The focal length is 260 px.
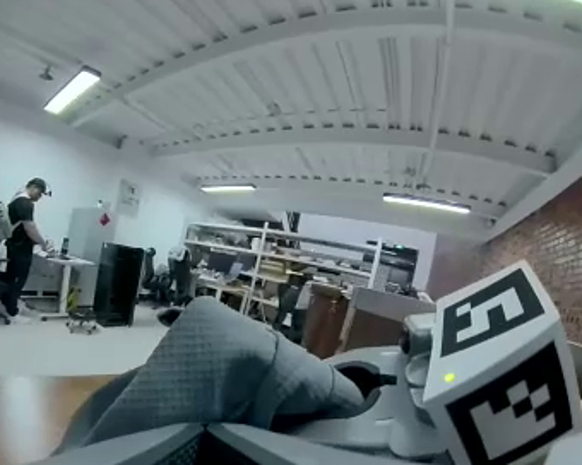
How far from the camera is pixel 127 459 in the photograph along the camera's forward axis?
0.145ft

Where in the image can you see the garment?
[221,359]

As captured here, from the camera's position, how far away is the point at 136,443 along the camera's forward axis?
5.5 centimetres

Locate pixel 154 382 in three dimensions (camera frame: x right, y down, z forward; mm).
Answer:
(-61, 71, 96)

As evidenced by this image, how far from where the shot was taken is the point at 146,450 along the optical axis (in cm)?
5.2

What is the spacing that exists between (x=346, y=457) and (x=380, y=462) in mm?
10

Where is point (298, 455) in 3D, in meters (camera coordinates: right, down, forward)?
(0.008, 0.067, 0.063)

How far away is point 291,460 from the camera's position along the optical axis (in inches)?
2.37

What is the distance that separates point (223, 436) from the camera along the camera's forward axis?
7.2 centimetres

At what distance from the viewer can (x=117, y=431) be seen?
0.079m

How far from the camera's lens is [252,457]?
61 millimetres

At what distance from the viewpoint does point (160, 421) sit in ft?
0.293
